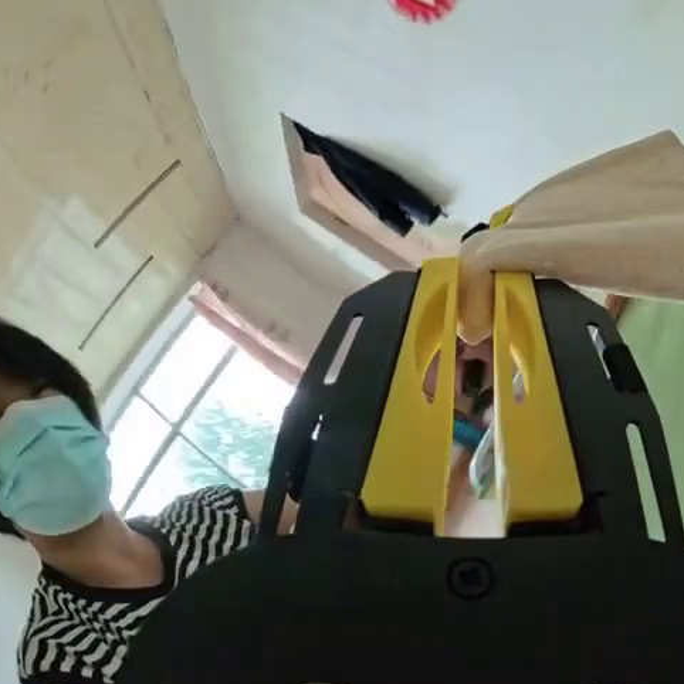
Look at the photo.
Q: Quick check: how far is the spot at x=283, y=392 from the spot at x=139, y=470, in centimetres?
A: 226.3 cm
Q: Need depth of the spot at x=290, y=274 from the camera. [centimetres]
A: 502.9 cm
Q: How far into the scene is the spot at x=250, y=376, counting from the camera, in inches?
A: 199.1 in
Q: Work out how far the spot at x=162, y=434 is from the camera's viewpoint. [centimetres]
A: 508.8 cm
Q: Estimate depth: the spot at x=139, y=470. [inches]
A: 197.9 in
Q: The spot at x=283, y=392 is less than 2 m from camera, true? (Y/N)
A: N
